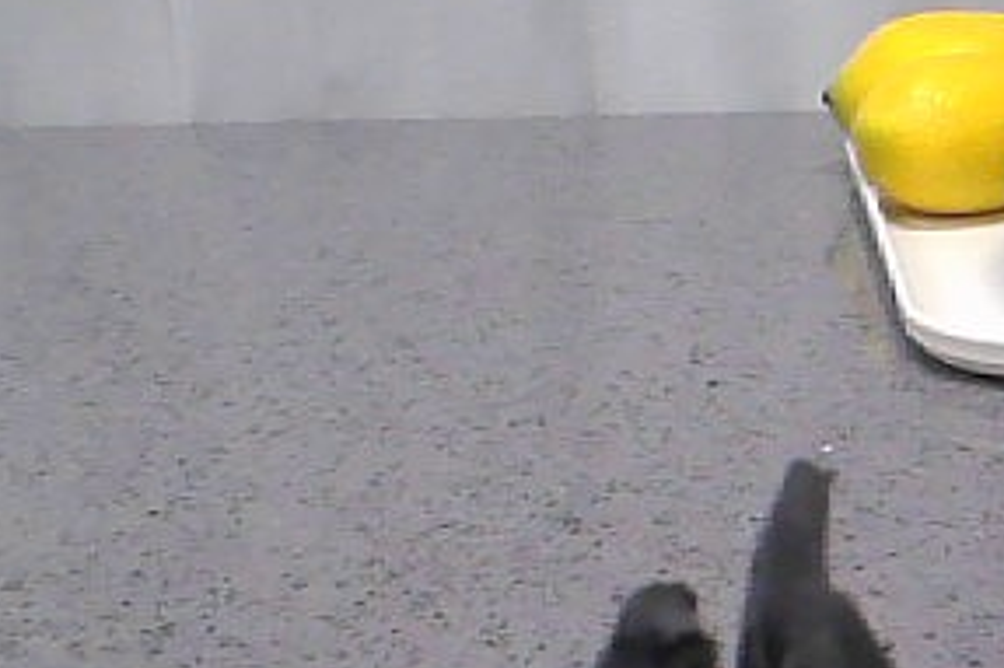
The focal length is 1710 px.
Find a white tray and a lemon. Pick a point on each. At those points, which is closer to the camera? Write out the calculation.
White tray: pixel (991, 302), depth ~ 51.3 cm
Lemon: pixel (939, 134), depth ~ 57.6 cm
Comparison: 51.3 < 57.6
Answer: white tray
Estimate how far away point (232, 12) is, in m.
0.759
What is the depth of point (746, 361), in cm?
47.5
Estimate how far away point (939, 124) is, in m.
0.576
